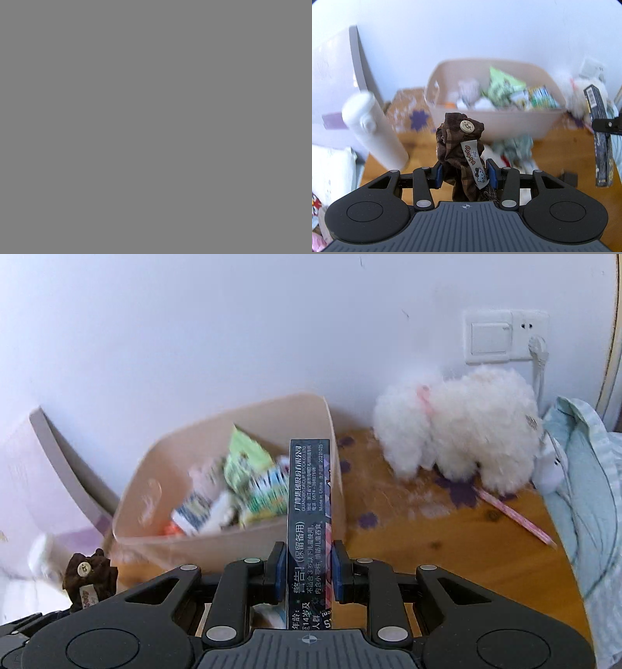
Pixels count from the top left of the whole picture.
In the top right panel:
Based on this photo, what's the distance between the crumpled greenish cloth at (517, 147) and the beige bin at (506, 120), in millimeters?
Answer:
76
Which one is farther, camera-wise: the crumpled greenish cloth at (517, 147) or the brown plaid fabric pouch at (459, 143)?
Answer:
crumpled greenish cloth
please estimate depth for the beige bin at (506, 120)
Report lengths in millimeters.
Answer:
259
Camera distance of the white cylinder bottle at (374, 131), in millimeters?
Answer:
187
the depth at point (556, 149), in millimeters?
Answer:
321
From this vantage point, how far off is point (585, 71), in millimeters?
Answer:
392
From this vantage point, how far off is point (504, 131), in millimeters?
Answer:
290
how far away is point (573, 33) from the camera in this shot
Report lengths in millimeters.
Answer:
296
